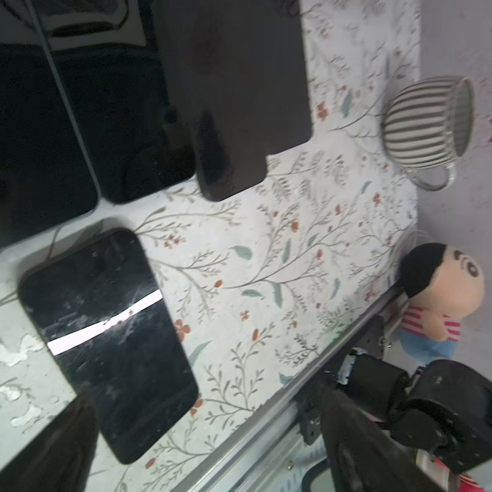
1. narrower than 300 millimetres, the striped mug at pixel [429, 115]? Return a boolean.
True
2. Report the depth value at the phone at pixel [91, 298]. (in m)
0.172 metres
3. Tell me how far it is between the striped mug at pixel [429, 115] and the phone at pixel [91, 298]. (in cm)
39.3 centimetres
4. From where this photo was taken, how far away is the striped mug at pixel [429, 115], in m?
0.326 metres
